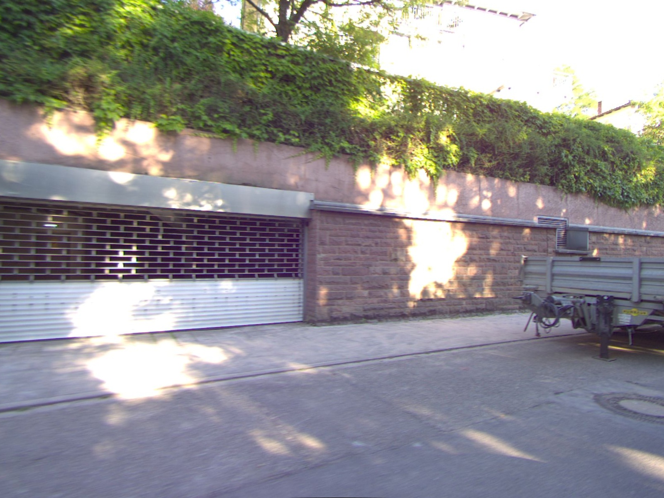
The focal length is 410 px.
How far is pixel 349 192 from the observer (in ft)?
30.5

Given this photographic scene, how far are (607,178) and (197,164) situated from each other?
13.4 meters

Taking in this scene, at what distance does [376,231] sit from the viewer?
8918mm

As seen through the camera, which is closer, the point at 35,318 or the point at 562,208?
the point at 35,318

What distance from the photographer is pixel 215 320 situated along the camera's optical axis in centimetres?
778

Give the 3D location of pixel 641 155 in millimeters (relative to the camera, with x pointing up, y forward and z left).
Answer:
(3328, 14918, -11474)

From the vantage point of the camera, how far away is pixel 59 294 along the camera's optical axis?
6.56 m

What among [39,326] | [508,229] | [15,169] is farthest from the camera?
[508,229]

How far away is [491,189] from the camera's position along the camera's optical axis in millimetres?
11469

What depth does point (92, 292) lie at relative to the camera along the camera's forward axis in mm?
6775

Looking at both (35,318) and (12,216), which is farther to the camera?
(12,216)

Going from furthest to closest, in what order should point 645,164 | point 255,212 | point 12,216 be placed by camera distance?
point 645,164 > point 12,216 > point 255,212

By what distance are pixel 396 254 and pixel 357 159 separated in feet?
7.48

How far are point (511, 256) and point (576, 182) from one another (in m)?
4.38

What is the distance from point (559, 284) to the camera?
687cm

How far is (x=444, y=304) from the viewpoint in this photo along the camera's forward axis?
32.0 ft

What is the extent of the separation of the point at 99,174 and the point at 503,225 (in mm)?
9327

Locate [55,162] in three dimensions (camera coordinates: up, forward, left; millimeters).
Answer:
(1316, 6628, 4404)

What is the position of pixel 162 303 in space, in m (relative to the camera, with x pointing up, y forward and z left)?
(-0.93, 7.29, 3.00)

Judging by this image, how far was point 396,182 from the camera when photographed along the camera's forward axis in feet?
32.4

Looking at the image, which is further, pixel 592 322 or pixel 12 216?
pixel 12 216

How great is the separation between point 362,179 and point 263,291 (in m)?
3.40

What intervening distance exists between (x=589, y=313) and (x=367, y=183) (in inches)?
203
